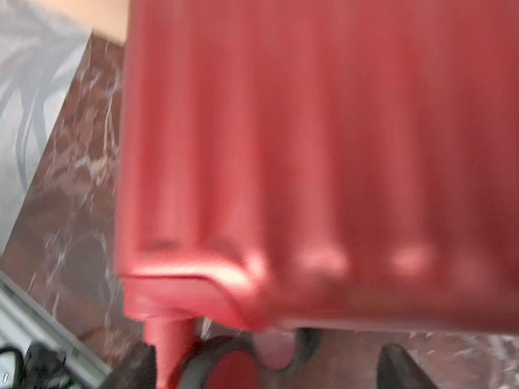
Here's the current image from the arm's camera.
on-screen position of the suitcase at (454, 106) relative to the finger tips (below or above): above
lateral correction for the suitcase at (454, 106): right
